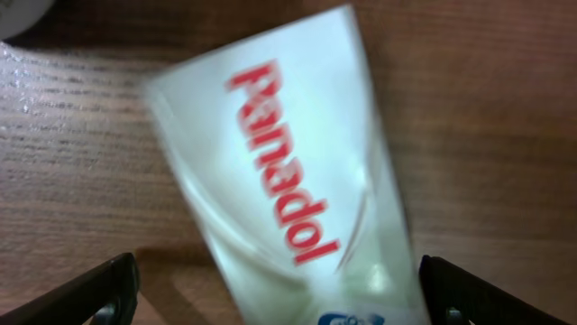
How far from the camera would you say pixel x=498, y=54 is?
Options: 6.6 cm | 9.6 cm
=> 9.6 cm
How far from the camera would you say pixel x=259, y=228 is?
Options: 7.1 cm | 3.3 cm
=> 7.1 cm
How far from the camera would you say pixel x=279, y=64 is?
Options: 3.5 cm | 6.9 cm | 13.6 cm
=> 6.9 cm
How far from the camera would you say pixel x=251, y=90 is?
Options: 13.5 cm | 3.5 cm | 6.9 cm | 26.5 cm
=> 6.9 cm
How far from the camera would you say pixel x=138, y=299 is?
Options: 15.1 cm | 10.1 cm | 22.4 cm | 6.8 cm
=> 10.1 cm
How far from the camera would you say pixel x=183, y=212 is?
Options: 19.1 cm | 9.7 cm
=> 9.7 cm
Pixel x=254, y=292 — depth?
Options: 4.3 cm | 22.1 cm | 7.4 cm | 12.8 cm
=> 7.4 cm
